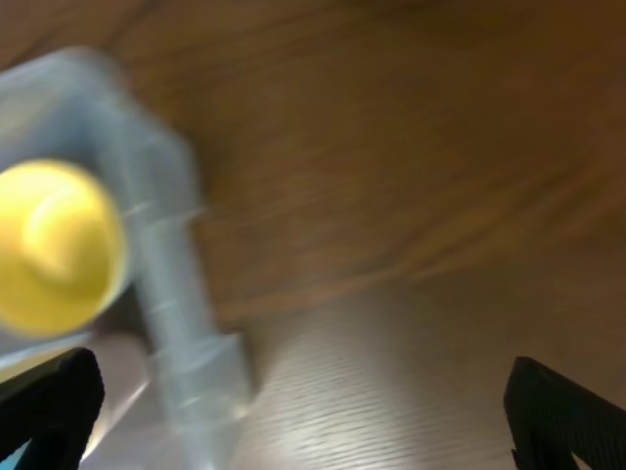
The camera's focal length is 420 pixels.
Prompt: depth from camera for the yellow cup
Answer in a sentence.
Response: Seen from the camera, the yellow cup lies at a depth of 32.1 centimeters.

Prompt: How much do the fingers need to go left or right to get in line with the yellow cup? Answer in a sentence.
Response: The side-to-side move that centers the gripper on the yellow cup is 19.6 centimeters left.

